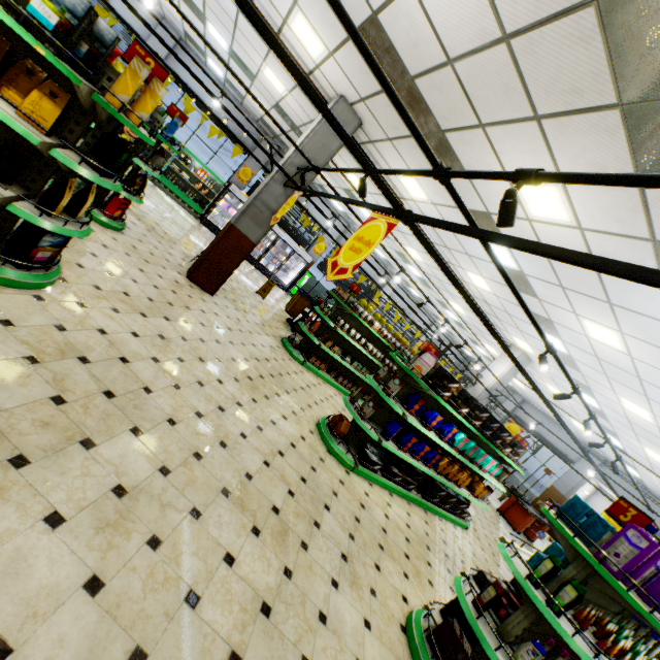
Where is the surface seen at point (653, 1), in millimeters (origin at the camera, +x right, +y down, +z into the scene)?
(2216, -2251, 2262)

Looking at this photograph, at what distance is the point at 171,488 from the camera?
8.86ft

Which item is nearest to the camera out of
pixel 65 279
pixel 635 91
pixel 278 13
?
pixel 635 91

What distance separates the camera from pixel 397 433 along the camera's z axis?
593 cm

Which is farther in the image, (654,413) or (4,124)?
(654,413)

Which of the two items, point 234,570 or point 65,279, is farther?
point 65,279

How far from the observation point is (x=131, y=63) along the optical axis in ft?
9.24

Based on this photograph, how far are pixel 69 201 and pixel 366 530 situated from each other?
17.2ft

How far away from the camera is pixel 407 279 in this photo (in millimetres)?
18141

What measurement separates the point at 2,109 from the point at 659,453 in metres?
15.2

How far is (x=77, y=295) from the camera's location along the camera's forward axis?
3.83 meters

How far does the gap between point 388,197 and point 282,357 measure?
5.75m

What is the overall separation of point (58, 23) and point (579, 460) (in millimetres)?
23203

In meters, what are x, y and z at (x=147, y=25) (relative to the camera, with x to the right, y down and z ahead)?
(-2.42, -4.05, 4.38)

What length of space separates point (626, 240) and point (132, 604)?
19.7 feet

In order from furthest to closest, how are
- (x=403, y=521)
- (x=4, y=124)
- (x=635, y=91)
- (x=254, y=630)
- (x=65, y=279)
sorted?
(x=403, y=521)
(x=65, y=279)
(x=4, y=124)
(x=635, y=91)
(x=254, y=630)

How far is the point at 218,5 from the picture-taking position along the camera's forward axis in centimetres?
777

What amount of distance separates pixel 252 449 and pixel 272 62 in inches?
352

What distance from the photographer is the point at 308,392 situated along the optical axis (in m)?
7.27

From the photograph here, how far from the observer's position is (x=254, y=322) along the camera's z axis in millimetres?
8477

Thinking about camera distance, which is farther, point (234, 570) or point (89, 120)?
point (89, 120)

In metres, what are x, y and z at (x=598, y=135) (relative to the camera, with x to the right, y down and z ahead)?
(2.70, -1.96, 3.32)

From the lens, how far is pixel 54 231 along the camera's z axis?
308cm
